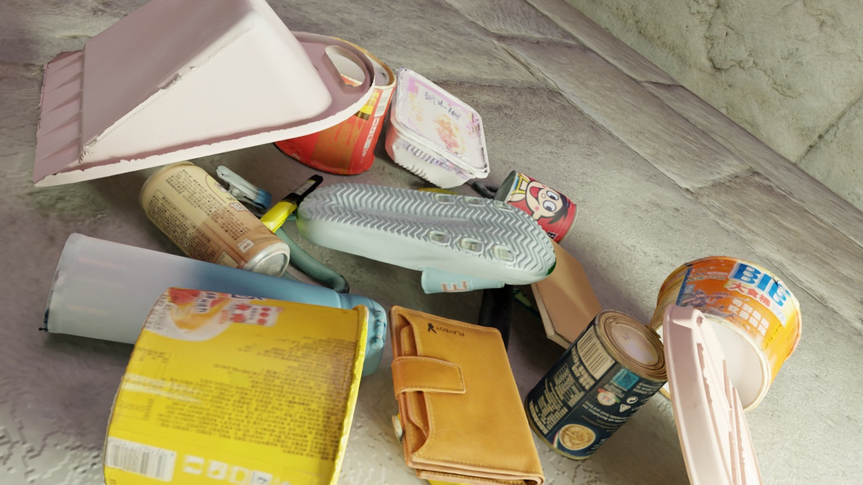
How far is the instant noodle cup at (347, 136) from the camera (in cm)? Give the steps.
Opposite edges: (369, 52), (316, 169)
Physical size across the view ≈ 14.8 cm
Apparent size = √((369 − 316)² + (169 − 52)²) = 128 px
Focal length ≈ 620 px
Distance from the camera = focal length × physical size ÷ apparent size = 620 × 14.8 ÷ 128 = 71.7 cm
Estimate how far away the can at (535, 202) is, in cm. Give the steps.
Opposite edges: (504, 179), (572, 226)
Physical size across the view ≈ 10.4 cm
Apparent size = √((572 − 504)² + (226 − 179)²) = 83 px
Distance from the camera = focal length × physical size ÷ apparent size = 620 × 10.4 ÷ 83 = 77.7 cm
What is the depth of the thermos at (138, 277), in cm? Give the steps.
Opposite edges: (52, 279), (382, 352)
Physical size across the view ≈ 23.3 cm
Apparent size = √((382 − 52)² + (352 − 279)²) = 338 px
Distance from the camera = focal length × physical size ÷ apparent size = 620 × 23.3 ÷ 338 = 42.7 cm
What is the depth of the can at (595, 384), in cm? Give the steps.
Opposite edges: (649, 328), (547, 444)
Physical size across the view ≈ 13.0 cm
Apparent size = √((649 − 547)² + (444 − 328)²) = 154 px
Distance from the camera = focal length × physical size ÷ apparent size = 620 × 13.0 ÷ 154 = 52.3 cm
